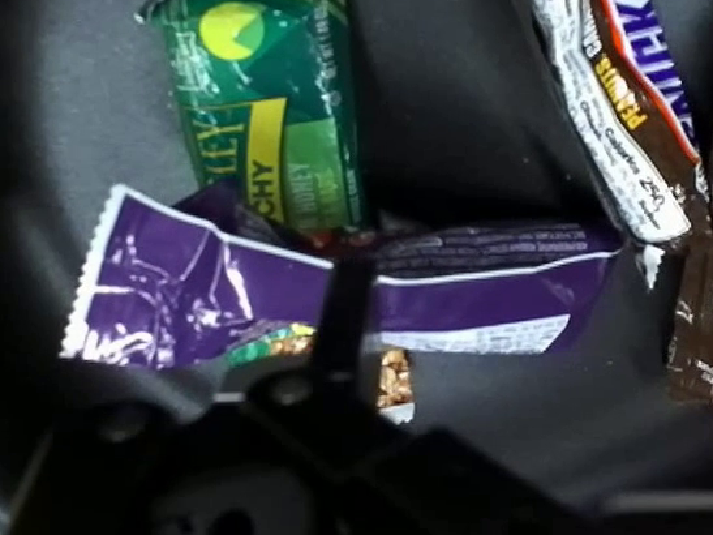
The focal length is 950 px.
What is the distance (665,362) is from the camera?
0.292 metres

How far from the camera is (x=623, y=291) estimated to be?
0.919 feet

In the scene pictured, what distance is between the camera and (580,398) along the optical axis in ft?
0.979

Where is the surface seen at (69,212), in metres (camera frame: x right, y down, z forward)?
(-0.077, -0.015, 0.266)

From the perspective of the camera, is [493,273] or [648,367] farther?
[648,367]

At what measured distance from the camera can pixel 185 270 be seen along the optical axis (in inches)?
8.09

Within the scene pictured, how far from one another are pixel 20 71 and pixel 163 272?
3.07 inches

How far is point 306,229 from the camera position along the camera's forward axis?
0.244m

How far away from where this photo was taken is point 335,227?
0.245m

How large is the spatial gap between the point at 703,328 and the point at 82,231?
0.568 ft

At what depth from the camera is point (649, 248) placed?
0.819 feet

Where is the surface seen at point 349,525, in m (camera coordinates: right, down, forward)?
(0.000, 0.026, 0.100)

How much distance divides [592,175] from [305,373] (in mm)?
145

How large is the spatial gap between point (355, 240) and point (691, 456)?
0.141 metres

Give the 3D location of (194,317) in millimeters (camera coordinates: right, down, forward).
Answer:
(-34, 10, 212)

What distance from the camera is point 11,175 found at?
0.256m

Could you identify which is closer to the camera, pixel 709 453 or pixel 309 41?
pixel 309 41

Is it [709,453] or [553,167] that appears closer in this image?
[553,167]

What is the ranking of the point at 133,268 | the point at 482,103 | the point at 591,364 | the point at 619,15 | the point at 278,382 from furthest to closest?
the point at 591,364 → the point at 482,103 → the point at 619,15 → the point at 133,268 → the point at 278,382

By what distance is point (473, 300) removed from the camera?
0.231 meters

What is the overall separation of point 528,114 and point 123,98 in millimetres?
107

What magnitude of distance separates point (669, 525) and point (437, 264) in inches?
5.61

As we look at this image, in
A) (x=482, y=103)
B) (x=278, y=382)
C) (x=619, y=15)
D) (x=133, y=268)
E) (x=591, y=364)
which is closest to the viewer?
(x=278, y=382)
